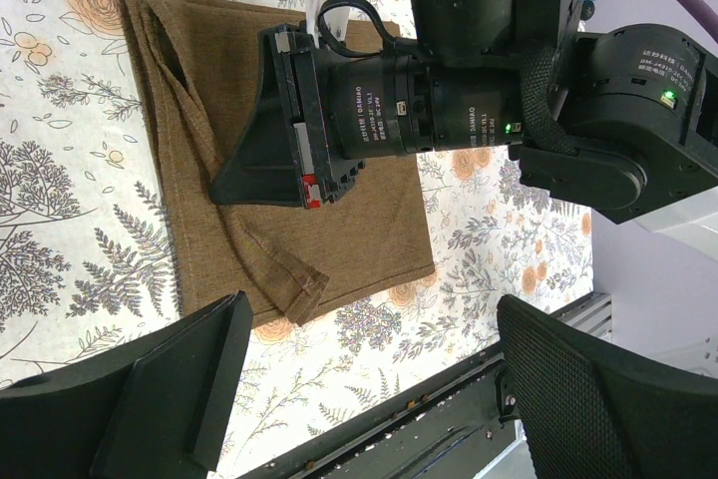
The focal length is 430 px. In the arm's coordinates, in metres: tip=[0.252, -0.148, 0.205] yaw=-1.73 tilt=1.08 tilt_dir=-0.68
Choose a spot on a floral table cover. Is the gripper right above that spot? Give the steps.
Floral table cover: at (65, 273)
Going straight down, the gripper lands at: (181, 270)
Error right in the image: about -0.065 m
Error up in the image: about 0.001 m
Image right, in the arm's axes = (cos(yaw), sin(yaw)) = (cos(-1.73), sin(-1.73)) = (-0.159, -0.987)
Image up, in the arm's axes = (-sin(yaw), cos(yaw)) = (0.987, -0.159)
Move = error right * image right + error up * image up = -0.065 * (-0.159, -0.987) + 0.001 * (0.987, -0.159) = (0.011, 0.064) m
New position = tip + move = (0.252, -0.148) + (0.011, 0.064) = (0.263, -0.084) m
Distance to move = sqrt(0.011^2 + 0.064^2) = 0.065 m
Lined up (within 0.02 m)? 0.065 >= 0.02, so no
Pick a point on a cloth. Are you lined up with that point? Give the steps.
Cloth: at (308, 259)
Going straight down, the gripper lands at: (181, 270)
Error right in the image: about 0.103 m
Error up in the image: about 0.004 m
Image right, in the arm's axes = (cos(yaw), sin(yaw)) = (cos(-1.73), sin(-1.73)) = (-0.159, -0.987)
Image up, in the arm's axes = (-sin(yaw), cos(yaw)) = (0.987, -0.159)
Move = error right * image right + error up * image up = 0.103 * (-0.159, -0.987) + 0.004 * (0.987, -0.159) = (-0.012, -0.102) m
New position = tip + move = (0.252, -0.148) + (-0.012, -0.102) = (0.240, -0.250) m
Distance to move = sqrt((-0.012)^2 + (-0.102)^2) = 0.103 m
Lined up (within 0.02 m)? 0.103 >= 0.02, so no
